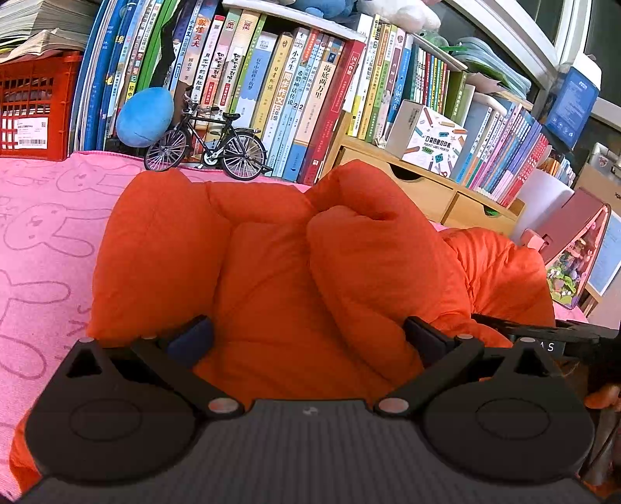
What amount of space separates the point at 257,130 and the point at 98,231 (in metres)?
0.256

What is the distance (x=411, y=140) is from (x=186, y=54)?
0.337 meters

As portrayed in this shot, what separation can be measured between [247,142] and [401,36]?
0.305 m

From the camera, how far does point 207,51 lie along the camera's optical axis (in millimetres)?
282

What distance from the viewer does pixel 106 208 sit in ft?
0.695

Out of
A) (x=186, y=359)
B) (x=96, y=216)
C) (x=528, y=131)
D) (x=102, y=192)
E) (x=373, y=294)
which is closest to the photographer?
(x=186, y=359)

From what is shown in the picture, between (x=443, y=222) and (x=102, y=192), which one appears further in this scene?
(x=443, y=222)

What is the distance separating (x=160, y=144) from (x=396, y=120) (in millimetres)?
352

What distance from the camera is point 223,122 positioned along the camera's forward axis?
345mm

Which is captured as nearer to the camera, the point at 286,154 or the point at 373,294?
the point at 373,294

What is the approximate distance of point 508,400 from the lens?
0.051m

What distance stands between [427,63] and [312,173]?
0.958 feet

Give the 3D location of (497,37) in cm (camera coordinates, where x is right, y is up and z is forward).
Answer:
(46.8, 53.3, 45.4)

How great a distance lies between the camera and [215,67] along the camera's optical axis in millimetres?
306

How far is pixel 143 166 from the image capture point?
29.6cm

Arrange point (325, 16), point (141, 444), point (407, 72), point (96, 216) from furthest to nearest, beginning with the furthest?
point (407, 72) → point (325, 16) → point (96, 216) → point (141, 444)

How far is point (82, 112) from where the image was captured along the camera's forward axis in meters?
0.245

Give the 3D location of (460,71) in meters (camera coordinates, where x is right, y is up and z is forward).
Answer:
(0.275, 0.328, 0.401)

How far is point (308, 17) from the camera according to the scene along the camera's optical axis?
283 mm

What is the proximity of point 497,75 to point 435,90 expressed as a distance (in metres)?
0.155

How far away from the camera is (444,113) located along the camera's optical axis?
0.456 m

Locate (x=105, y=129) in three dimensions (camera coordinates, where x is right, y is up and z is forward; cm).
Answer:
(-25.5, 15.3, 27.2)

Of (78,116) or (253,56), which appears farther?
(253,56)
